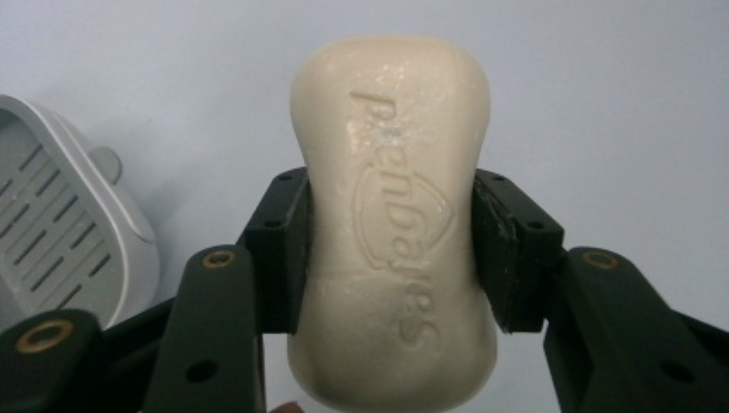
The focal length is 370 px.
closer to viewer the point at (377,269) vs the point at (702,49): point at (377,269)
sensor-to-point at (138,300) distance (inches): 6.3
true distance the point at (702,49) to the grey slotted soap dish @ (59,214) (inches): 14.3
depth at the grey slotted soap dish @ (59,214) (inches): 6.8
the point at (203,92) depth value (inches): 8.7
